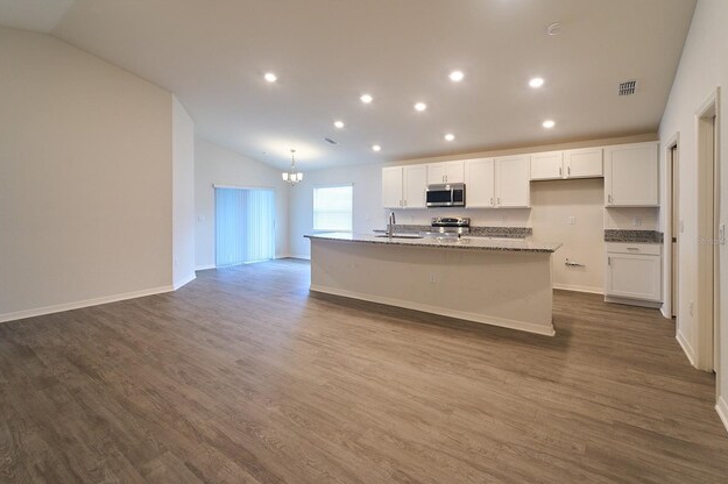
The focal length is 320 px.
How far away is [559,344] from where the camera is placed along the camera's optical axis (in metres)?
3.03

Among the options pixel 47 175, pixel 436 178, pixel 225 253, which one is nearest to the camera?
pixel 47 175

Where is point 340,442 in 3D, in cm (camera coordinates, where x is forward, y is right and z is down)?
(173, -13, 109)

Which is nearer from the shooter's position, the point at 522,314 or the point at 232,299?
the point at 522,314

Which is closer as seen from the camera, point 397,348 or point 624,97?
point 397,348

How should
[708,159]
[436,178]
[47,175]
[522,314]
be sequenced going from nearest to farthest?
[708,159]
[522,314]
[47,175]
[436,178]

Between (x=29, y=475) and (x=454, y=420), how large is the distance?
2165 mm

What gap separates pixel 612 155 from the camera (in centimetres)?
460

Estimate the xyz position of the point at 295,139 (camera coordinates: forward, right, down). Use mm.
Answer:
(6656, -1437, -2157)

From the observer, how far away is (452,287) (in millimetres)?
3901

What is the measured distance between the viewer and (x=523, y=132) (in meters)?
4.96

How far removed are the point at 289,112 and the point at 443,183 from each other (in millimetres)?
3091

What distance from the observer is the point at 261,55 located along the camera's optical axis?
3.87 m

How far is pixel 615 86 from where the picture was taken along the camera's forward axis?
358 cm

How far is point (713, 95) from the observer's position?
84.3 inches

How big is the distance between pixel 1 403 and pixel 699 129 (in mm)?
5344

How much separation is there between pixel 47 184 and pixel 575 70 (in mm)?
6410

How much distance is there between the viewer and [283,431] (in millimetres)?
1826

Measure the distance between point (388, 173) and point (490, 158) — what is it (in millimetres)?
2151

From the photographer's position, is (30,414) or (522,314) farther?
(522,314)

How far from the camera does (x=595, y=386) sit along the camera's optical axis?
89.7 inches

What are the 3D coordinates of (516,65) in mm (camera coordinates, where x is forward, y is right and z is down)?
(3398, 1637, -1894)

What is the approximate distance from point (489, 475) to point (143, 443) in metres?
1.79
